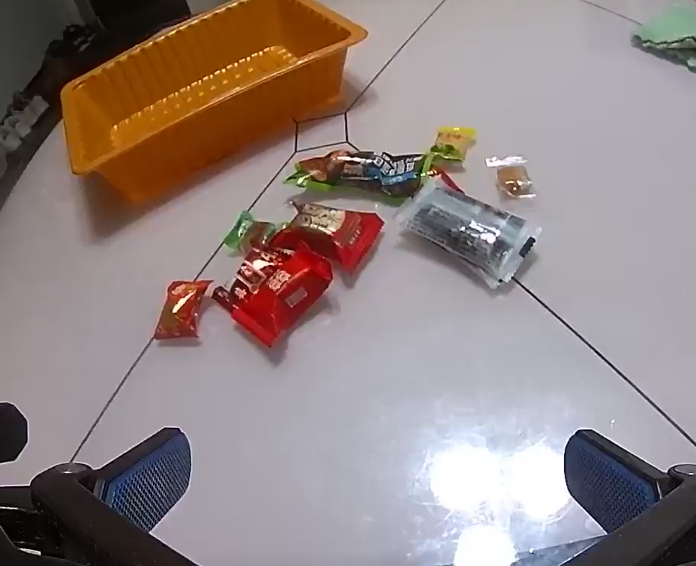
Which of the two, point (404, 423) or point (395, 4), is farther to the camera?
point (395, 4)

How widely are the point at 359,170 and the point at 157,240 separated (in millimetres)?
172

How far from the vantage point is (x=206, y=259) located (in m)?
0.42

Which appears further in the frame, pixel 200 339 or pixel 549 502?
pixel 200 339

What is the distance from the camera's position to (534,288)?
343 mm

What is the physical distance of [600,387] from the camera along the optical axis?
292 mm

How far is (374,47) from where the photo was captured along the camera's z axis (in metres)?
0.57

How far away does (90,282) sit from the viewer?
43.4 centimetres

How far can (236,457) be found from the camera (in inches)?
12.31

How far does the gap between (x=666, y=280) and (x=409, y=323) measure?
0.550 ft

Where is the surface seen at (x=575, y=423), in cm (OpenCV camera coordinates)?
(12.1, 7.5, 28.3)

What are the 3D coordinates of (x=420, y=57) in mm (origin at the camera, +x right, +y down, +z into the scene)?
(70, -226, 542)

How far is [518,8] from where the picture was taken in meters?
0.58

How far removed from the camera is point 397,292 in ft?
1.19

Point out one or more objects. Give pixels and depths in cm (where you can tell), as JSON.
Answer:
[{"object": "small red candy", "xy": [182, 309], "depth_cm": 36.7}, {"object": "green-ended dark bar", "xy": [364, 170], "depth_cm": 41.1}, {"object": "brown sweet", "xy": [512, 178], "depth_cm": 39.0}, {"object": "green cloth", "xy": [694, 42], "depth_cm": 44.1}, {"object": "small yellow packet", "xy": [454, 143], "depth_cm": 42.5}, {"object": "empty orange plastic tray", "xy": [103, 127]}]

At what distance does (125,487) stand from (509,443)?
0.23 m

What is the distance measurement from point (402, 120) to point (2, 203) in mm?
440

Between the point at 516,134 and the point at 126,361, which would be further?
the point at 516,134
